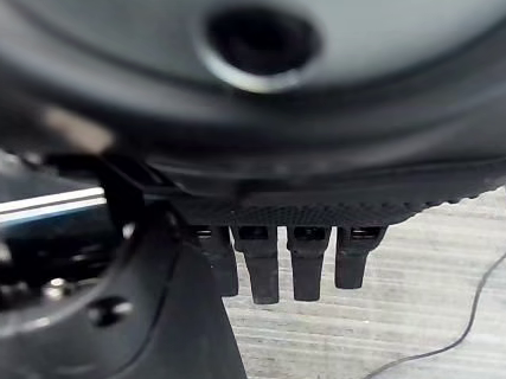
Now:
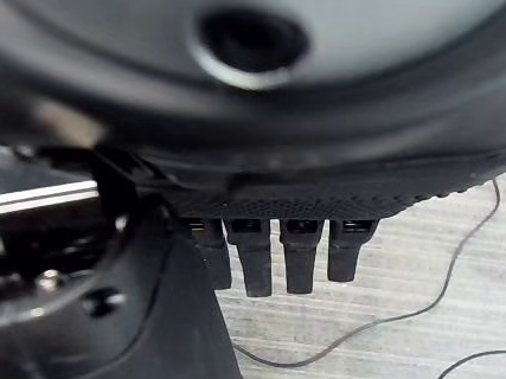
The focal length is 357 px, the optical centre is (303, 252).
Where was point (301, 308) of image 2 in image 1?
[324, 346]
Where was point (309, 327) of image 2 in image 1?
[333, 366]
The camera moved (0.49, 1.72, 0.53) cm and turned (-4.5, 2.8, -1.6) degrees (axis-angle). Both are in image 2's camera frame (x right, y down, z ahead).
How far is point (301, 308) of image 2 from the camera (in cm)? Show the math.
Same point in image 1: (324, 346)
Lens distortion: small
Without the rotation = (324, 346) rotated by (4.5, -2.8, 1.6) degrees = (304, 317)
Disparity in y = 317 − 308 = 9 px, too small to triangulate
Estimated depth ≈ 64.6 cm
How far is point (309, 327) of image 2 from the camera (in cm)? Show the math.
Same point in image 1: (333, 366)
Lens distortion: small
Without the rotation = (333, 366) rotated by (4.5, -2.8, 1.6) degrees = (312, 336)
Disparity in y = 336 − 327 = 9 px, too small to triangulate
Estimated depth ≈ 63.8 cm
